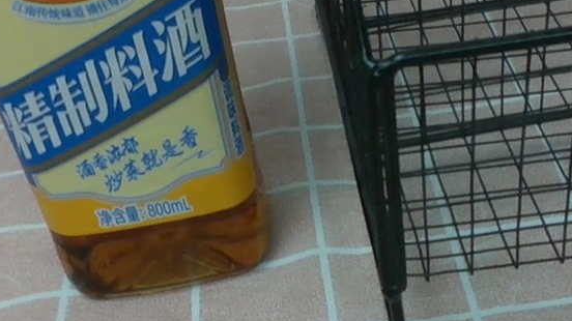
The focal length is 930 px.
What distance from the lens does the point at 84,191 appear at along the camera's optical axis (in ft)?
1.168

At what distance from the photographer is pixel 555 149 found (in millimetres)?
417

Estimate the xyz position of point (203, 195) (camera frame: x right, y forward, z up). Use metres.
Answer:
(-0.032, 0.366, -0.014)

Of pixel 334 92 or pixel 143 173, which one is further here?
pixel 334 92

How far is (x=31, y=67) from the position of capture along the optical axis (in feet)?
1.057

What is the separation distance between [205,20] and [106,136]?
5.7cm

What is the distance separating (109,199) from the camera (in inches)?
14.16

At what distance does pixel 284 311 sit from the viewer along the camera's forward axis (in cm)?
37.1

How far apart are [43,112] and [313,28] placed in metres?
0.237

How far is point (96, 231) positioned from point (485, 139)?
180mm

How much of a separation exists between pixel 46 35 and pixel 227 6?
0.264 m

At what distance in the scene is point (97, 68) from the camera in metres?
0.326

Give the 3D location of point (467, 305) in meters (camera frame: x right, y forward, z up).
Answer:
(0.069, 0.352, -0.056)

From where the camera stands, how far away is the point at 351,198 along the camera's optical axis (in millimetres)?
420

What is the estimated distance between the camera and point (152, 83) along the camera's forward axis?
1.090ft

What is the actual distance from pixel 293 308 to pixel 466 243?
0.249 feet

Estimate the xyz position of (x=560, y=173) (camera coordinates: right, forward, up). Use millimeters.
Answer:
(119, 404, -6)

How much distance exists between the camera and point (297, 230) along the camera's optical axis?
0.409 meters

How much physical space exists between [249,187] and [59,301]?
0.320 ft
